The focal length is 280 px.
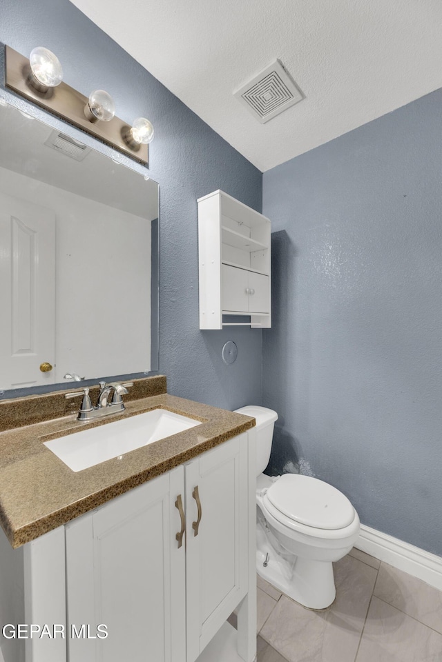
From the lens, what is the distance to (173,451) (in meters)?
0.77

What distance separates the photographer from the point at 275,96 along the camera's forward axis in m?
1.44

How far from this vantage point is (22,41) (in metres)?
0.95

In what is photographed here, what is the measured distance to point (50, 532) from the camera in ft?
1.67

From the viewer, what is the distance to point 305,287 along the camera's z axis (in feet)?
6.08

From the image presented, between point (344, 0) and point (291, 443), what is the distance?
2.18 metres

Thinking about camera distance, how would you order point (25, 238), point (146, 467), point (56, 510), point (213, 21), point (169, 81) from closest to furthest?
point (56, 510) → point (146, 467) → point (25, 238) → point (213, 21) → point (169, 81)

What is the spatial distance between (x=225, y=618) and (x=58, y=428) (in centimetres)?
84

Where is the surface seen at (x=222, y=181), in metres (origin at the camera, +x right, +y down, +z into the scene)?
(0.01, -0.92, 1.74)

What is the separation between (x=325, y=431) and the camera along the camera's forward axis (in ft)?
5.80

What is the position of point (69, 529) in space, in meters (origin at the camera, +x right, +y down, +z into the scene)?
(-0.29, 0.38, 0.54)

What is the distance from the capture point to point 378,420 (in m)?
1.57

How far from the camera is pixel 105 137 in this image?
115 centimetres

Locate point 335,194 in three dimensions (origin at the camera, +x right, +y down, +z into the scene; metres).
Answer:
(0.70, -0.83, 1.72)

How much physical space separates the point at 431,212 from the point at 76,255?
1.66m

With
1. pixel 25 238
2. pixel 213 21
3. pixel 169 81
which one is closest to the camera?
pixel 25 238

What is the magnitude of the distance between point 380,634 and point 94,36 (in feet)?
8.73

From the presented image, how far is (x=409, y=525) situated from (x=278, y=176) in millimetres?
2226

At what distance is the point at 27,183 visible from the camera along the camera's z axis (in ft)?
3.10

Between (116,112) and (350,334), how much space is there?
160 centimetres

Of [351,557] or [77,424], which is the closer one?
[77,424]

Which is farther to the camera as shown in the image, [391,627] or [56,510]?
[391,627]

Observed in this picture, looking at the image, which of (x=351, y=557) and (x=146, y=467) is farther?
(x=351, y=557)
